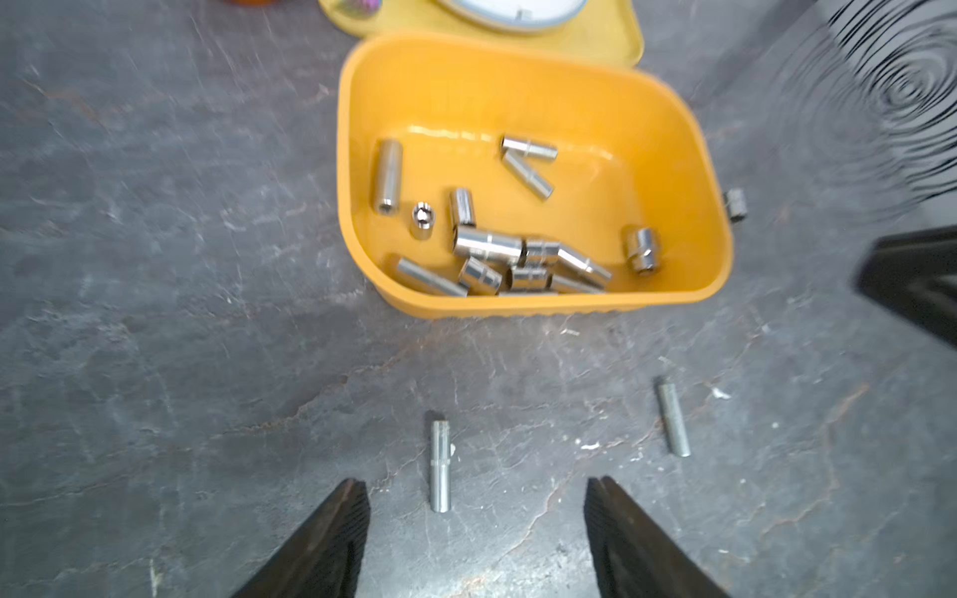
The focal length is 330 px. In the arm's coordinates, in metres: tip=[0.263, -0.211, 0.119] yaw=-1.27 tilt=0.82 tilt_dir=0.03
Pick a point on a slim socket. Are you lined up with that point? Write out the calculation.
Slim socket: at (439, 466)
Going straight down, the gripper lands at: (423, 453)
Gap right in the image: about 0.009 m
Gap up in the image: about -0.006 m
Image right, in the arm's axes = (cos(yaw), sin(yaw)) = (cos(-1.27), sin(-1.27)) = (0.296, -0.955)
Image up, in the arm's axes = (-sin(yaw), cos(yaw)) = (0.955, 0.296)
Move = gap right * image right + gap up * image up = 0.009 * (0.296, -0.955) + (-0.006) * (0.955, 0.296) = (-0.003, -0.010) m
Goal = tip + move = (0.263, -0.211) + (-0.003, -0.010) = (0.260, -0.221) m
Length of the move = sqrt((-0.003)^2 + (-0.010)^2) = 0.010 m
Lined up (within 0.02 m)? 0.010 < 0.02, so yes
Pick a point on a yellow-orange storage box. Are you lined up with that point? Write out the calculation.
Yellow-orange storage box: at (466, 77)
Going straight down, the gripper lands at: (423, 453)
Gap right in the image: about 0.014 m
Gap up in the image: about 0.223 m
Image right, in the arm's axes = (cos(yaw), sin(yaw)) = (cos(-1.27), sin(-1.27)) = (0.296, -0.955)
Image up, in the arm's axes = (-sin(yaw), cos(yaw)) = (0.955, 0.296)
Move = gap right * image right + gap up * image up = 0.014 * (0.296, -0.955) + 0.223 * (0.955, 0.296) = (0.217, 0.053) m
Goal = tip + move = (0.263, -0.211) + (0.217, 0.053) = (0.480, -0.158) m
Length of the move = sqrt(0.217^2 + 0.053^2) = 0.223 m
Lined up (within 0.02 m)? 0.223 >= 0.02, so no
